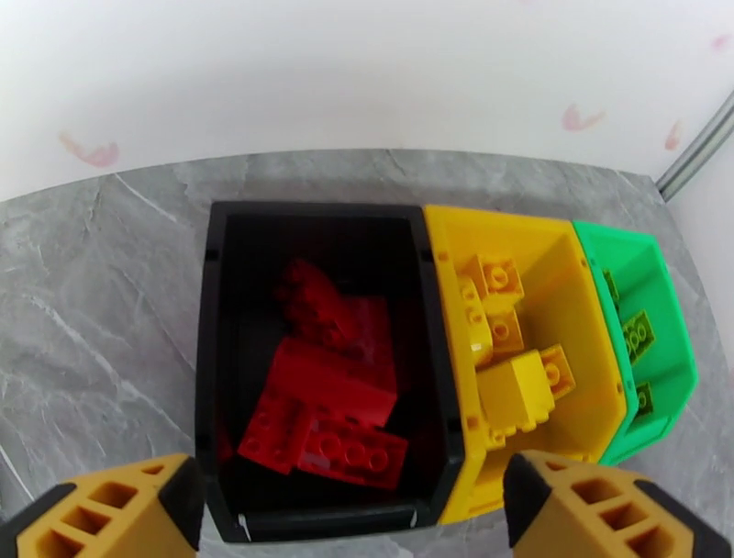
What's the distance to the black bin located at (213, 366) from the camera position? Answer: About 0.159 meters.
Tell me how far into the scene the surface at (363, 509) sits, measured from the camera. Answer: About 0.172 meters.
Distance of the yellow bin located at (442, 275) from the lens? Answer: About 0.200 meters.
